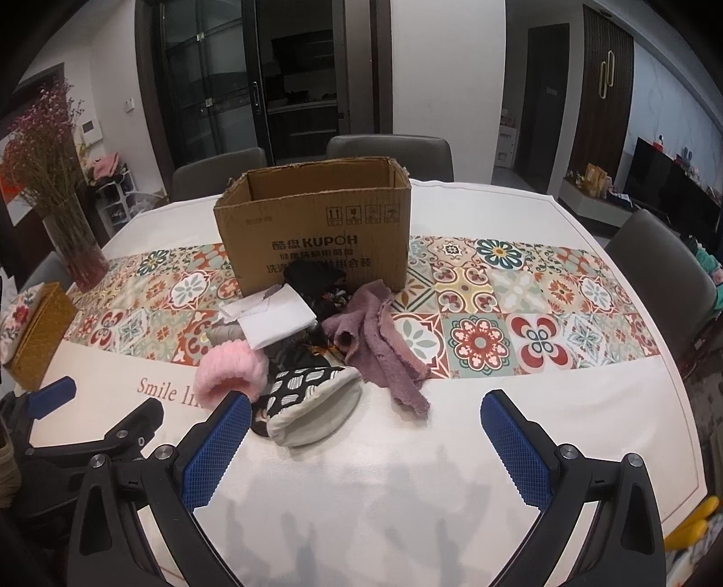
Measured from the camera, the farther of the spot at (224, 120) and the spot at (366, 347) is the spot at (224, 120).
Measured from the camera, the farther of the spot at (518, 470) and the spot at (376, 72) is the spot at (376, 72).
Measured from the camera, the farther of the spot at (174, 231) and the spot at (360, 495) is the spot at (174, 231).
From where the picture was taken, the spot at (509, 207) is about 597 mm away.
